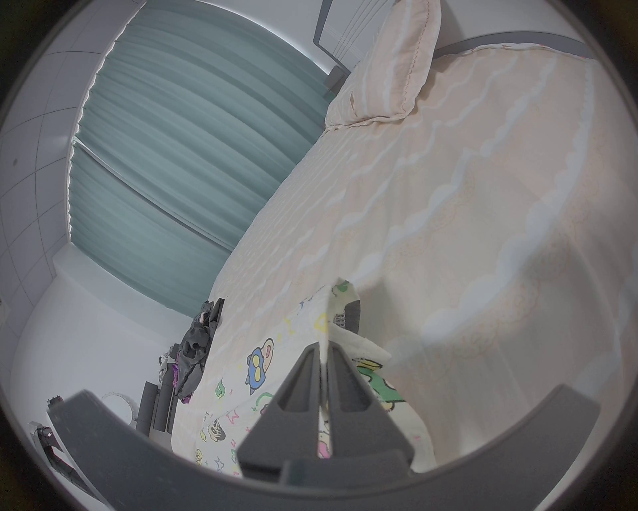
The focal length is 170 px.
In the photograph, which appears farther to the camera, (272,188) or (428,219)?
(272,188)

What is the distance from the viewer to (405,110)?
230 mm

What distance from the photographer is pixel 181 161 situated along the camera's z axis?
1.096 m

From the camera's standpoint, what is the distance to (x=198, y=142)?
1.053m

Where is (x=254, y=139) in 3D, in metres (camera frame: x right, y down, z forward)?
(-0.506, -0.910, 1.144)

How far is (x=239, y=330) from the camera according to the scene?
0.326m

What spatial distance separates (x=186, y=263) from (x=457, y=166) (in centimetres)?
222.3

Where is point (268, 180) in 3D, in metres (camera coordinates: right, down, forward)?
(-0.426, -0.637, 1.348)

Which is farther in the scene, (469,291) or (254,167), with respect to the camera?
(254,167)

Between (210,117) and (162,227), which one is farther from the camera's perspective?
(162,227)

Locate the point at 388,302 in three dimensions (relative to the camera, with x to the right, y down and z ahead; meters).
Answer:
(0.050, 0.034, 0.116)

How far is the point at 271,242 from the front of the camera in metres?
0.459

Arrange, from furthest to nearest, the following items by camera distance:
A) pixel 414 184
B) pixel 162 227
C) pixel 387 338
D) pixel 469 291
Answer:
pixel 162 227
pixel 414 184
pixel 387 338
pixel 469 291

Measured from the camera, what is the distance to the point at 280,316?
0.743 ft

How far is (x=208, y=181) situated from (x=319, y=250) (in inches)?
60.14

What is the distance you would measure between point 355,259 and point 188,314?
2893mm

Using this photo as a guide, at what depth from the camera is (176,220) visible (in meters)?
1.365

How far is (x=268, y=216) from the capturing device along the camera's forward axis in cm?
76.5

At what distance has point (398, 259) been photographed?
0.128 m

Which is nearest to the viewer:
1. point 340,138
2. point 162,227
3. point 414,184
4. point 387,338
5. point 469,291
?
point 469,291

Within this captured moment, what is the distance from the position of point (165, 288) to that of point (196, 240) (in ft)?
3.300

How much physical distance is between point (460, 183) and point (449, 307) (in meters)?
0.099

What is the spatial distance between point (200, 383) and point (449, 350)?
678 millimetres
